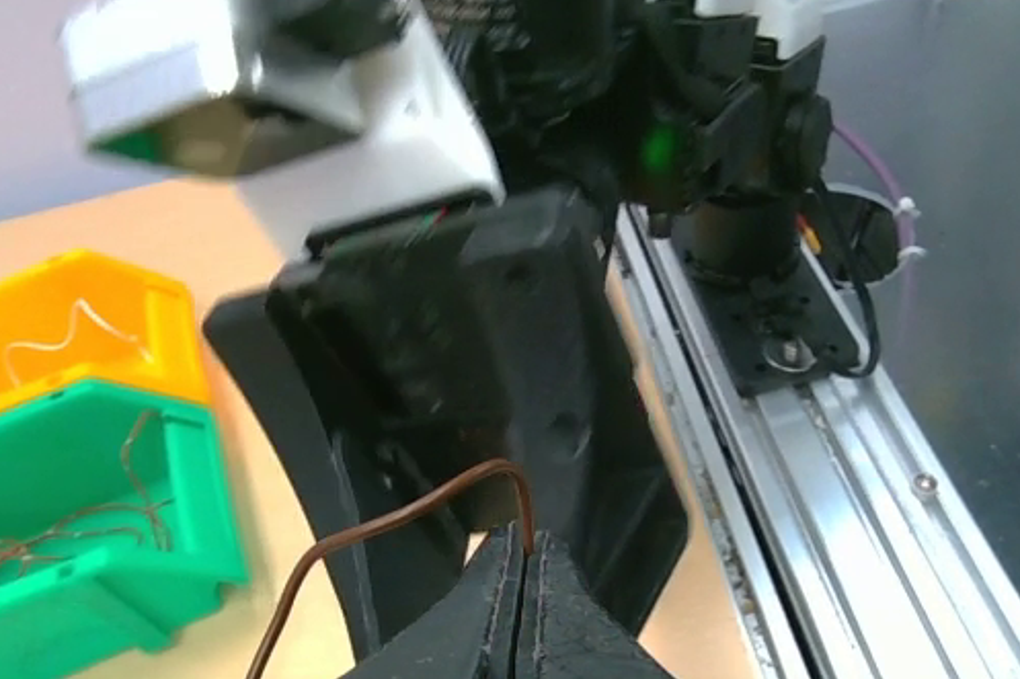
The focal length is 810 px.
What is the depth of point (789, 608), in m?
0.371
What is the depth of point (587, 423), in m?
0.171
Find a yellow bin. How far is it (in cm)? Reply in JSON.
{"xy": [64, 333], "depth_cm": 49.5}
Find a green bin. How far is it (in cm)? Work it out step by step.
Position in the image: (44, 507)
Opposite edges: (23, 405), (80, 668)
Size in pixels = sqrt((80 - 23)^2 + (668 - 405)^2) = 269 px
Real size ≈ 13.4 cm
Depth = focal length * real size / size in pixels = 810 * 13.4 / 269 = 40.3 cm
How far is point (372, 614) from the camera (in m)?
0.190
